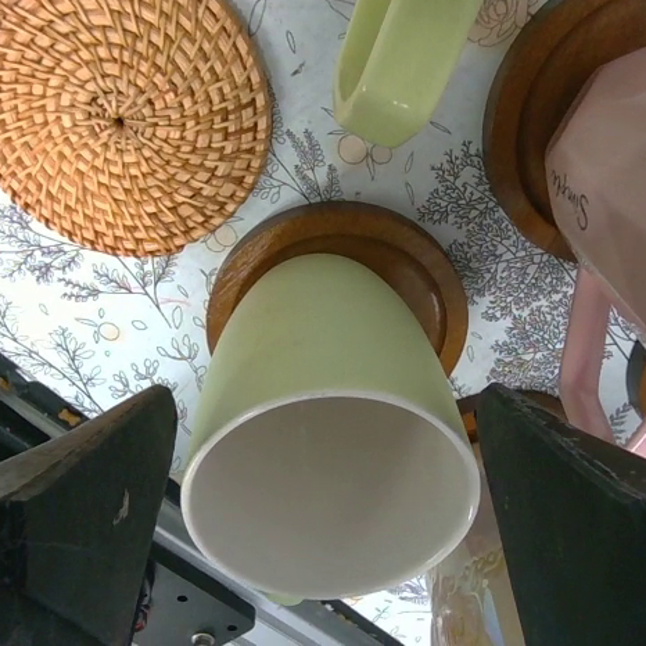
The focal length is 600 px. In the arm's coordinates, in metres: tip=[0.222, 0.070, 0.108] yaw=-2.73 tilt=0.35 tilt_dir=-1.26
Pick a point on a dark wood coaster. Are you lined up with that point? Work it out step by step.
Dark wood coaster: pixel (606, 18)
Spot straight below the gripper: (323, 346)
Offset right in the image ~ 0.096 m
Offset up in the image ~ 0.077 m
Image right, in the arm's axes = (cos(yaw), sin(yaw)) = (cos(-2.73), sin(-2.73)) = (-0.916, -0.400)
Image up, in the arm's axes = (-sin(yaw), cos(yaw)) = (0.400, -0.916)
Move = offset right * image right + offset up * image up = 0.096 * (-0.916, -0.400) + 0.077 * (0.400, -0.916) = (-0.057, -0.109) m
Target = tip + move = (0.222, 0.070) + (-0.057, -0.109) = (0.165, -0.039) m
Length of the move = sqrt((-0.057)**2 + (-0.109)**2) = 0.123 m
Lined up (within 0.02 m)? 0.123 >= 0.02, so no
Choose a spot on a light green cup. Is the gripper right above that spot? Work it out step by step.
Light green cup: pixel (329, 492)
Spot straight below the gripper: (323, 346)
Offset right in the image ~ 0.001 m
Offset up in the image ~ -0.063 m
Image right, in the arm's axes = (cos(yaw), sin(yaw)) = (cos(-2.73), sin(-2.73)) = (-0.916, -0.400)
Image up, in the arm's axes = (-sin(yaw), cos(yaw)) = (0.400, -0.916)
Move = offset right * image right + offset up * image up = 0.001 * (-0.916, -0.400) + (-0.063) * (0.400, -0.916) = (-0.026, 0.057) m
Target = tip + move = (0.222, 0.070) + (-0.026, 0.057) = (0.196, 0.127) m
Length of the move = sqrt((-0.026)**2 + 0.057**2) = 0.063 m
Lined up (within 0.02 m)? 0.063 >= 0.02, so no
